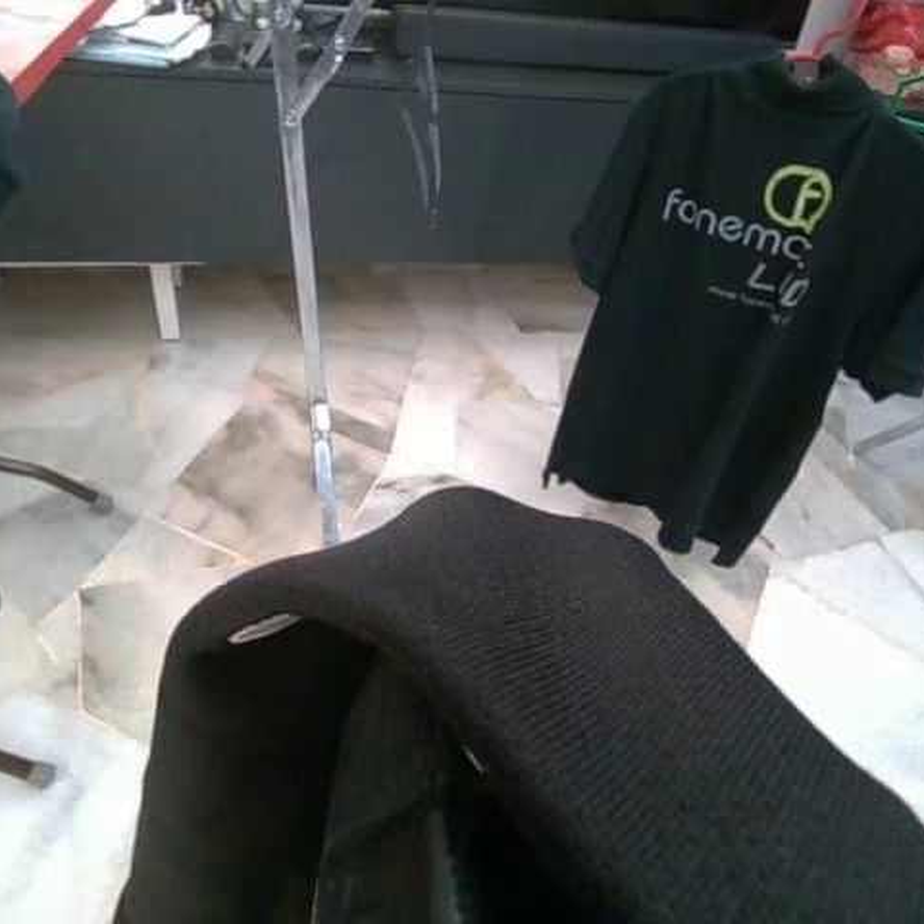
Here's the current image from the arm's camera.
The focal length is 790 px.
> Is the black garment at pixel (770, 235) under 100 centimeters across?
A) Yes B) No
A
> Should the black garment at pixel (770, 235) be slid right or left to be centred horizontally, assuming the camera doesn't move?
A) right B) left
B
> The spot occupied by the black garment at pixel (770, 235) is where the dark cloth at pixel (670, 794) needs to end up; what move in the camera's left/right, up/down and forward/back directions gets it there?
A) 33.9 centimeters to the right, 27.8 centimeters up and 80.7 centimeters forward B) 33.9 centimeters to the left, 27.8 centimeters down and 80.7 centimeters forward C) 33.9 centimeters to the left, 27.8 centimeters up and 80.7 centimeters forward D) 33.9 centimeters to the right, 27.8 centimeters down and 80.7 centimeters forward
A
